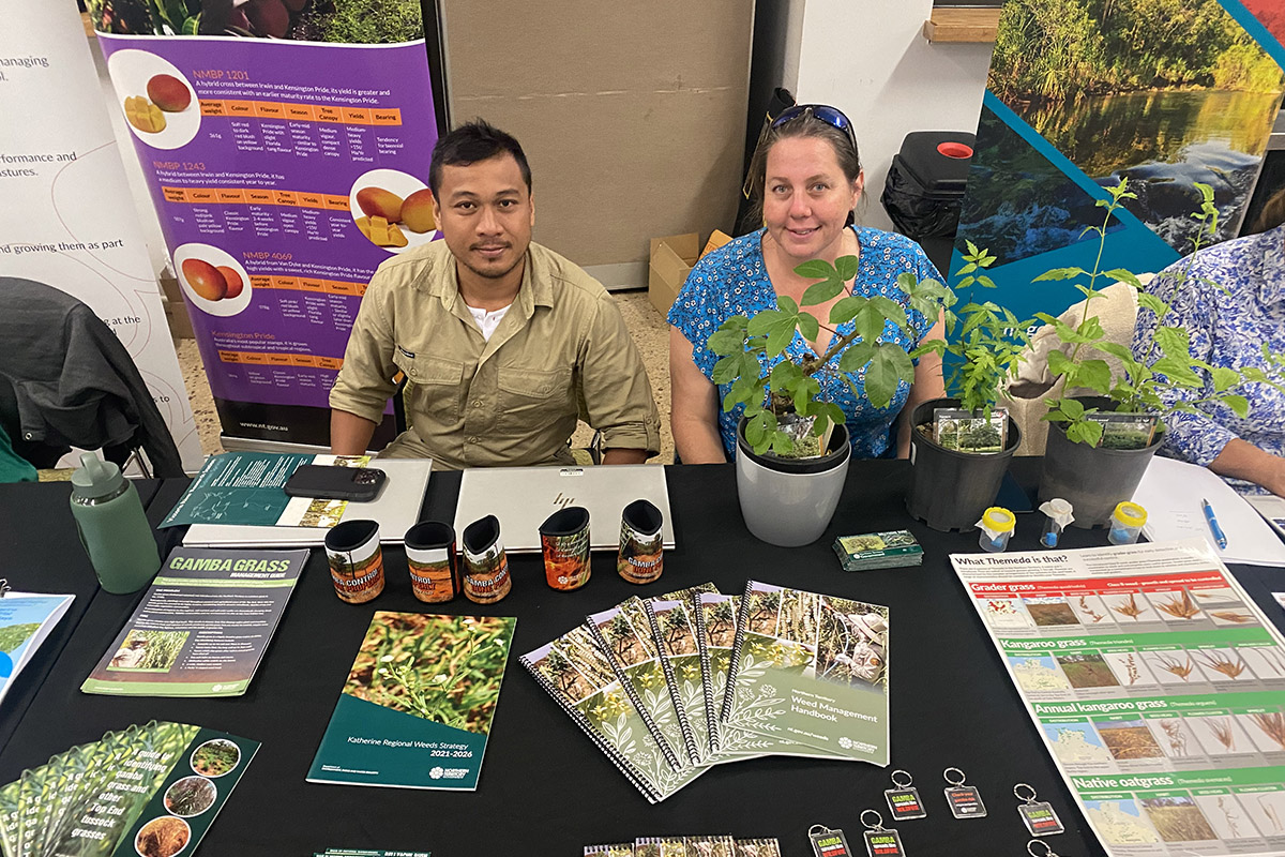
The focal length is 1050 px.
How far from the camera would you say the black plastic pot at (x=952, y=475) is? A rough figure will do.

150 cm

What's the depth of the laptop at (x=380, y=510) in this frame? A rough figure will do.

155 cm

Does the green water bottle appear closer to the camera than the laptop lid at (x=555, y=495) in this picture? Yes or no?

yes

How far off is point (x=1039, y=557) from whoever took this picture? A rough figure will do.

150 cm

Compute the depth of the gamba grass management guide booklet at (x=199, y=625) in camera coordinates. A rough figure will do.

138 cm

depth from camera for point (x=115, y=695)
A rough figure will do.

129 cm

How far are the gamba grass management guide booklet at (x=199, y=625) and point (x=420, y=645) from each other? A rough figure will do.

30 cm

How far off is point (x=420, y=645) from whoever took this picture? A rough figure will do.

136 cm

